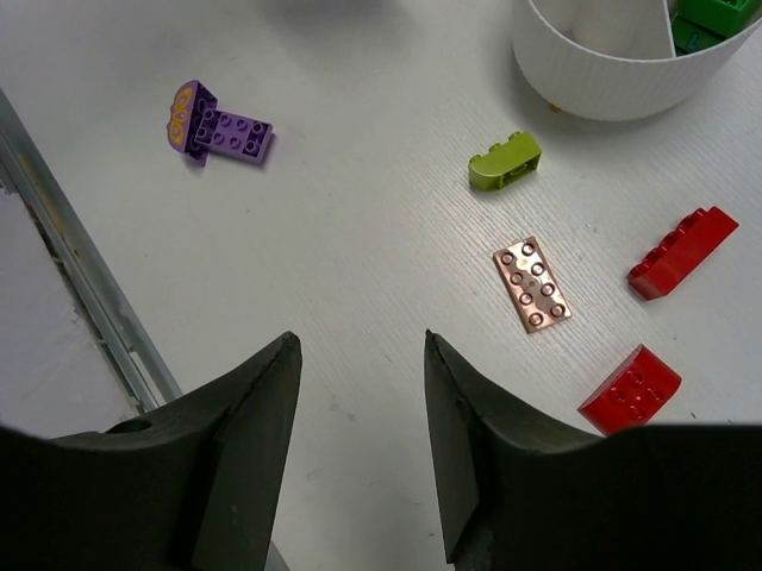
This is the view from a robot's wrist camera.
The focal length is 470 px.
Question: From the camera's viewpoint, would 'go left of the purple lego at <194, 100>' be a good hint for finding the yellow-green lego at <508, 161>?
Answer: no

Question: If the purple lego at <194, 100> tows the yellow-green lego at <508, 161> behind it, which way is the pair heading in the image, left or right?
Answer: left

